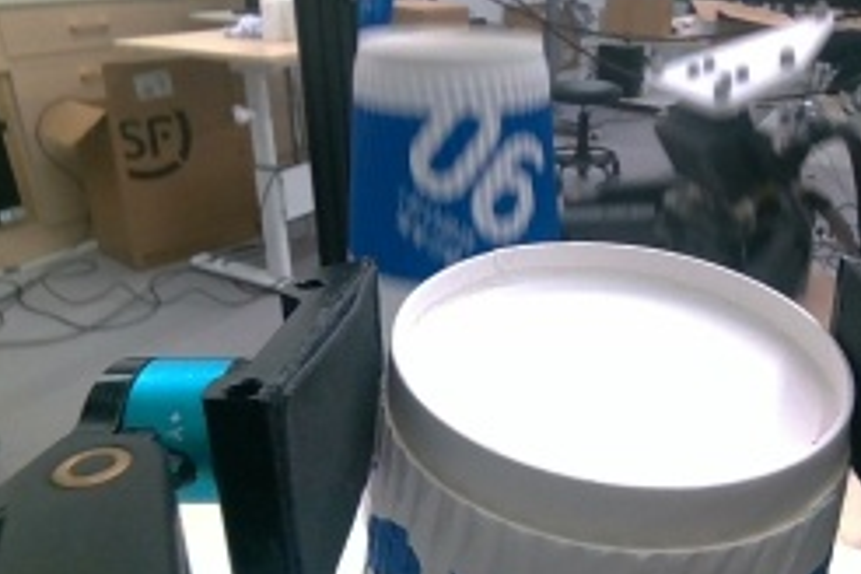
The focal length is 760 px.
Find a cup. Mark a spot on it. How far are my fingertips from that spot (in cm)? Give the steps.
Where the fingertips would meet: at (604, 354), depth ≈ 11.4 cm
Cup: at (614, 453), depth ≈ 7.9 cm
Ahead = object depth - fingertip depth = 7.9 - 11.4 = -3.5 cm
Right of the fingertips ≈ -0.2 cm
Down from the fingertips ≈ 0.8 cm
Total distance = sqrt(ahead^2 + right^2 + down^2) = sqrt((-3.5)^2 + (-0.2)^2 + 0.8^2) = 3.6 cm
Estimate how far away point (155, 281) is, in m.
2.399
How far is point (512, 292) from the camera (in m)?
0.113
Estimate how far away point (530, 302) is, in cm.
11.0
